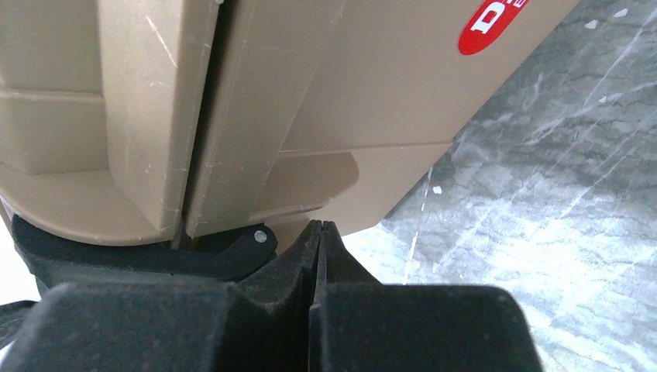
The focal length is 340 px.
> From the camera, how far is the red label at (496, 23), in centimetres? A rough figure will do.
about 13 cm
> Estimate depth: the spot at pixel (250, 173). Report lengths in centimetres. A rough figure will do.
about 9 cm
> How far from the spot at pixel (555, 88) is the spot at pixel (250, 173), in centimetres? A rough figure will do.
about 16 cm
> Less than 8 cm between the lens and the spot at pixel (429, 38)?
no
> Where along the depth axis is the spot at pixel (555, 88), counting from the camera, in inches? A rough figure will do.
about 7 in
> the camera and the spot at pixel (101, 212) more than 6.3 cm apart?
yes
